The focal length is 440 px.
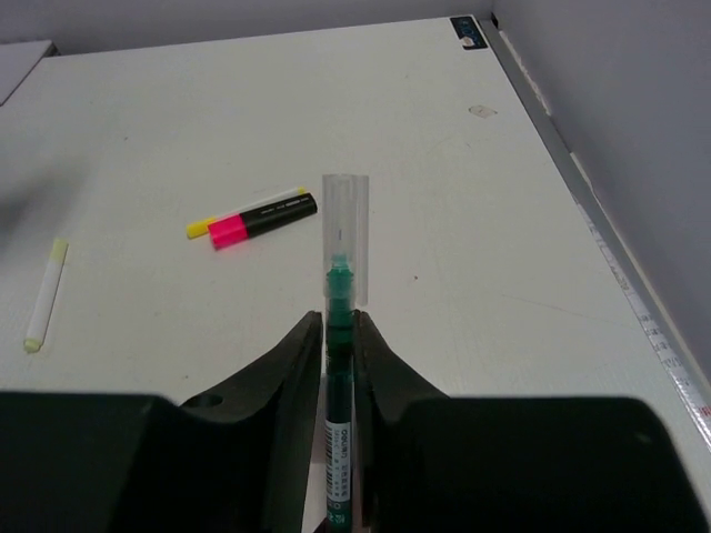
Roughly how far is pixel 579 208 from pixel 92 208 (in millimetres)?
499

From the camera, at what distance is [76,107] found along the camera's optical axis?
1.942 ft

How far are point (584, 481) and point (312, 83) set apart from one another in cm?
62.6

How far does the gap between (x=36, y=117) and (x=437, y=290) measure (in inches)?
23.31

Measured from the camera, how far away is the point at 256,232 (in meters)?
0.414

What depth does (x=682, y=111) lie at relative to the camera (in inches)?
12.45

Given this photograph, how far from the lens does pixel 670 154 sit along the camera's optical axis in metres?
0.333

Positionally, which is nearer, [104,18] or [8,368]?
[8,368]

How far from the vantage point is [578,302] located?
0.352 metres

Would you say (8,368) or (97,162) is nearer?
(8,368)

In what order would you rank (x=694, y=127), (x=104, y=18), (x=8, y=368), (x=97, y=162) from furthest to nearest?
(x=104, y=18)
(x=97, y=162)
(x=8, y=368)
(x=694, y=127)

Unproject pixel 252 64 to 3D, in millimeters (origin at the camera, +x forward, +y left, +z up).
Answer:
(634, 151, 305)

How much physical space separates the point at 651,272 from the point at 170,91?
24.21 inches

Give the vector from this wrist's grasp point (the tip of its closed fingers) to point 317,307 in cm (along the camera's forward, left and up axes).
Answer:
(21.6, 2.6, -1.2)

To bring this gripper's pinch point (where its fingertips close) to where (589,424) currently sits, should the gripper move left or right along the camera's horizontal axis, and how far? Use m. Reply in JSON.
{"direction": "right", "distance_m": 0.024}

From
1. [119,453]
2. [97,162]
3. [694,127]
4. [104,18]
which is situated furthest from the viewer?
[104,18]

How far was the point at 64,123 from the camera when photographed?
568mm

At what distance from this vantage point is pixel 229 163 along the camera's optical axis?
1.611 feet

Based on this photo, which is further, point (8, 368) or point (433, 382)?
point (8, 368)

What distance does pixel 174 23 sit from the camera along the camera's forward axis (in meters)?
0.715

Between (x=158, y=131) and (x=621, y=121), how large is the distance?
1.682 ft

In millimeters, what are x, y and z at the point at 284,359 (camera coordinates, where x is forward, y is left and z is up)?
(100, 16, -20)

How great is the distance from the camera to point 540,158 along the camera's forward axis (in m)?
0.464

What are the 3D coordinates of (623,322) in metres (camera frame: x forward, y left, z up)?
(0.339, -0.210, -0.039)

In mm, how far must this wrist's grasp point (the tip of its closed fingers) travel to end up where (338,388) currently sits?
23

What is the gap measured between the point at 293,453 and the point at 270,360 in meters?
0.023

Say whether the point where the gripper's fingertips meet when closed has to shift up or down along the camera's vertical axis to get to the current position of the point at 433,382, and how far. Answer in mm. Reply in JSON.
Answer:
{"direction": "down", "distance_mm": 63}
